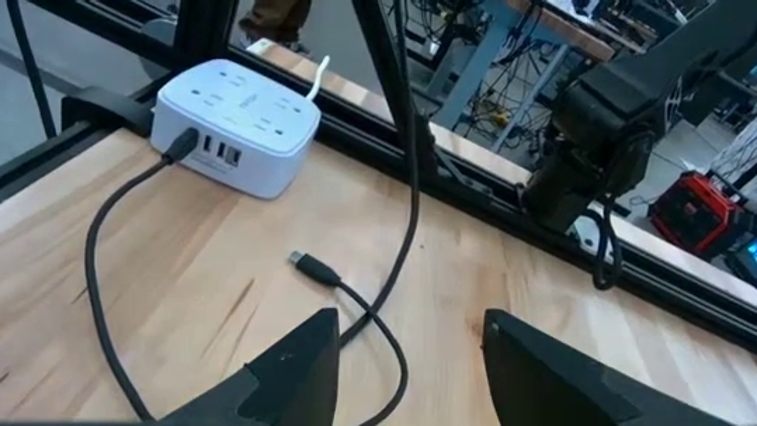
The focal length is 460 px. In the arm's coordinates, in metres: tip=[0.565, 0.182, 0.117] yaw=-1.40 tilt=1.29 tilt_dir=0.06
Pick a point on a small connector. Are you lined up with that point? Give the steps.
Small connector: at (312, 267)
Where the gripper would land if lowered vertically: below the image
Gap right in the image ≈ -0.005 m
Gap up in the image ≈ 0.145 m
Image right, in the arm's axes = (cos(yaw), sin(yaw)) = (cos(-1.40), sin(-1.40)) = (0.170, -0.985)
Image up, in the arm's axes = (-sin(yaw), cos(yaw)) = (0.985, 0.170)
Move = gap right × image right + gap up × image up = -0.005 × (0.170, -0.985) + 0.145 × (0.985, 0.170) = (0.142, 0.030) m
New position = tip + move = (0.565, 0.182) + (0.142, 0.030) = (0.707, 0.212) m
Distance to move = √(0.142² + 0.030²) = 0.145 m
Lined up (within 0.02 m)? 0.145 ≥ 0.02, so no
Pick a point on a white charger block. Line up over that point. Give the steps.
White charger block: at (253, 118)
Where the gripper would land if lowered vertically: below the image
Gap right in the image ≈ -0.071 m
Gap up in the image ≈ 0.228 m
Image right, in the arm's axes = (cos(yaw), sin(yaw)) = (cos(-1.40), sin(-1.40)) = (0.170, -0.985)
Image up, in the arm's axes = (-sin(yaw), cos(yaw)) = (0.985, 0.170)
Move = gap right × image right + gap up × image up = -0.071 × (0.170, -0.985) + 0.228 × (0.985, 0.170) = (0.213, 0.109) m
New position = tip + move = (0.565, 0.182) + (0.213, 0.109) = (0.778, 0.291) m
Distance to move = √(0.213² + 0.109²) = 0.239 m
Lined up before moving (within 0.02 m)? 0.239 ≥ 0.02, so no
